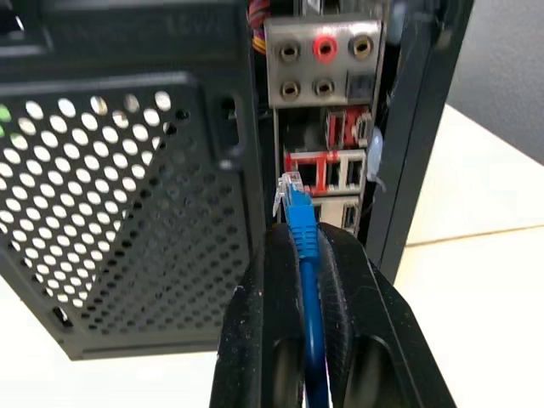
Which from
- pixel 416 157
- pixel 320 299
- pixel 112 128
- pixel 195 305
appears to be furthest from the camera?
pixel 195 305

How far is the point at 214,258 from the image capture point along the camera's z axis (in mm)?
160

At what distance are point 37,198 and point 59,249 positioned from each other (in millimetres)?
28

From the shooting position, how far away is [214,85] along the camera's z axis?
11.3 centimetres

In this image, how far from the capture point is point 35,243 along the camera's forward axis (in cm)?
14.7

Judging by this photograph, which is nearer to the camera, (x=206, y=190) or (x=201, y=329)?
(x=206, y=190)

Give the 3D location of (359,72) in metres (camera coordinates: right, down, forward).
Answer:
(0.032, -0.047, 0.118)

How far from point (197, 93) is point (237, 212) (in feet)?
0.173

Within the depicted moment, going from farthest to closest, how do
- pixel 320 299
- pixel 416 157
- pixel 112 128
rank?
1. pixel 416 157
2. pixel 112 128
3. pixel 320 299

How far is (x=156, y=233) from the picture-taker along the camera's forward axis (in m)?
0.148

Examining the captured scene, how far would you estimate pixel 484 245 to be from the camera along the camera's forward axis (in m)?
0.271

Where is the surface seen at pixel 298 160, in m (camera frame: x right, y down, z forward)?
(0.013, -0.018, 0.137)

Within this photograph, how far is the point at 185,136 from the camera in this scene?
0.399 feet

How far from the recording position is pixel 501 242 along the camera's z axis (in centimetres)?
27.4

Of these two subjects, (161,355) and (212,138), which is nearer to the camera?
(212,138)

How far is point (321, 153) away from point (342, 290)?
82mm

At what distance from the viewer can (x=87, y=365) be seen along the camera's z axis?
0.678 ft

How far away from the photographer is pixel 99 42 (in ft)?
0.333

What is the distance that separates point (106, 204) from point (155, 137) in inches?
1.52

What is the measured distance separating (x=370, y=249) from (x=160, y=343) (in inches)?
5.30

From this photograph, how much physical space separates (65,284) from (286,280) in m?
0.143

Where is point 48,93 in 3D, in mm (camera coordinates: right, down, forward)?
(-73, -37, 109)

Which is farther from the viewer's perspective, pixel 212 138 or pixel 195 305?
pixel 195 305
